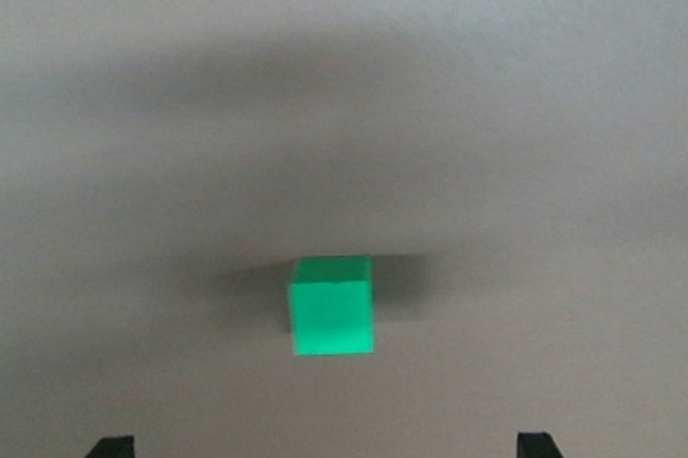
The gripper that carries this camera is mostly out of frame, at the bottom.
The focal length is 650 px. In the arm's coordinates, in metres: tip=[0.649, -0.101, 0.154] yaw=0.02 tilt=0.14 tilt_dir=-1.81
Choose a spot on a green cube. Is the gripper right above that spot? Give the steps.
Green cube: pixel (329, 291)
Going straight down, the gripper lands at: (355, 257)
Gap right in the image ≈ -0.010 m
Gap up in the image ≈ -0.010 m
Image right, in the arm's axes = (cos(yaw), sin(yaw)) = (cos(0.02), sin(0.02)) = (1.000, 0.020)
Image up, in the arm's axes = (-sin(yaw), cos(yaw)) = (-0.020, 1.000)
Move = gap right × image right + gap up × image up = -0.010 × (1.000, 0.020) + (-0.010) × (-0.020, 1.000) = (-0.010, -0.010) m
New position = tip + move = (0.649, -0.101) + (-0.010, -0.010) = (0.639, -0.111) m
Length of the move = √((-0.010)² + (-0.010)²) = 0.014 m
Lined up (within 0.02 m)? 0.014 < 0.02, so yes
